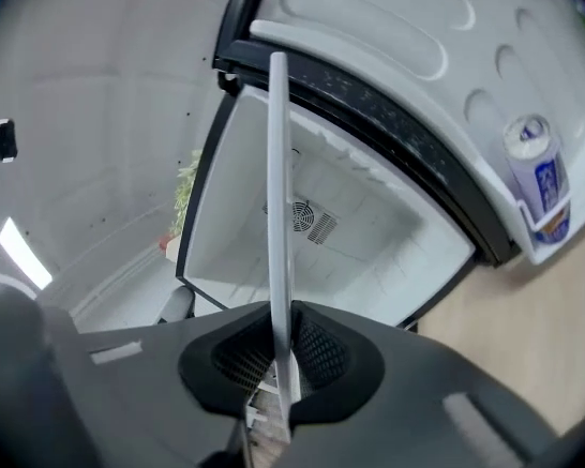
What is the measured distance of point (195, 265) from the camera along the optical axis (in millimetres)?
321

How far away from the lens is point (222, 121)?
0.174 metres

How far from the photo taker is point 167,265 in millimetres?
2770

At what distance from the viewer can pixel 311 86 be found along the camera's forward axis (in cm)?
11.0

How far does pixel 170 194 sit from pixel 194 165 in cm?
435.6

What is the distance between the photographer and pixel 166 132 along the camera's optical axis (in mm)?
2324

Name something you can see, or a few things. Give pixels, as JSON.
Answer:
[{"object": "can", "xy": [536, 177]}]

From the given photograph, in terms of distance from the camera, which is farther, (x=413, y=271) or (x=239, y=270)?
(x=239, y=270)

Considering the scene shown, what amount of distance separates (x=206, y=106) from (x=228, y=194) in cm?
408.2

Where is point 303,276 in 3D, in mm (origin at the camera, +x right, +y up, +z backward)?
(36, -138, -510)

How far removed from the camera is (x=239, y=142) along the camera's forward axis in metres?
0.215

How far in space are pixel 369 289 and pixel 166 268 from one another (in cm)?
360.4

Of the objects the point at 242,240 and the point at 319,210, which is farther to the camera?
the point at 242,240

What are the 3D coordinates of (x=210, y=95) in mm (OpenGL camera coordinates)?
(-1785, 3002, -2620)

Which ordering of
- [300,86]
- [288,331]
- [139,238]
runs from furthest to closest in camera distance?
1. [139,238]
2. [300,86]
3. [288,331]

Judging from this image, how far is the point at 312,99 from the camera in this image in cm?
13.4

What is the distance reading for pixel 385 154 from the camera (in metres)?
0.159

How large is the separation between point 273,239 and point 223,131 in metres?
0.186
